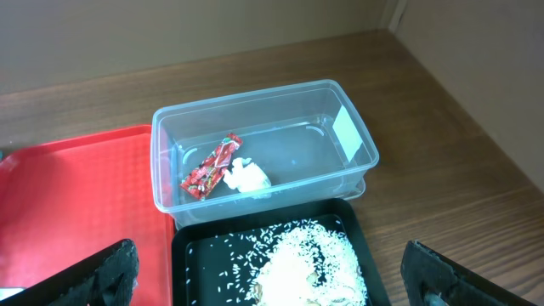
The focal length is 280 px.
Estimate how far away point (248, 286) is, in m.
0.384
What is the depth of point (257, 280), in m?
0.388
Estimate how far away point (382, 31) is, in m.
0.745
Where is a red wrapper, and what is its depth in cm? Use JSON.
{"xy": [202, 178], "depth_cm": 46.1}
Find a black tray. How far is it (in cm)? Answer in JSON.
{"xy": [199, 266], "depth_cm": 39.9}
